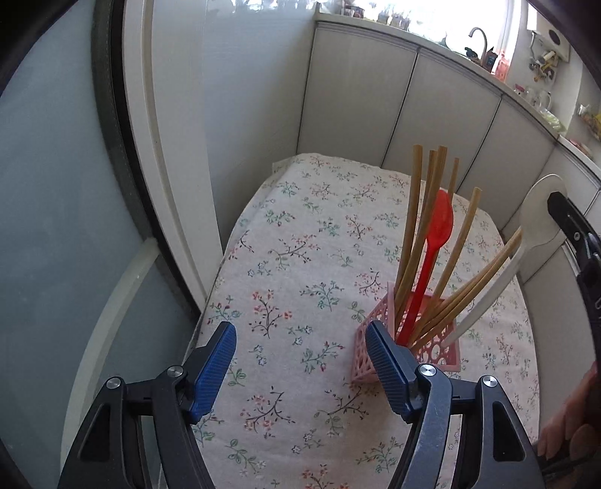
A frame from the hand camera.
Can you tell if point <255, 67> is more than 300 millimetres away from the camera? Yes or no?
Yes
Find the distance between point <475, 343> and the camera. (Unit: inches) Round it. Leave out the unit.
11
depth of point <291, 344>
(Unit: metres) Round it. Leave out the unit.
0.25
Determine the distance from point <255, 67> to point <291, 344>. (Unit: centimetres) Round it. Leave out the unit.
55
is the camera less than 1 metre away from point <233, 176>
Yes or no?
Yes
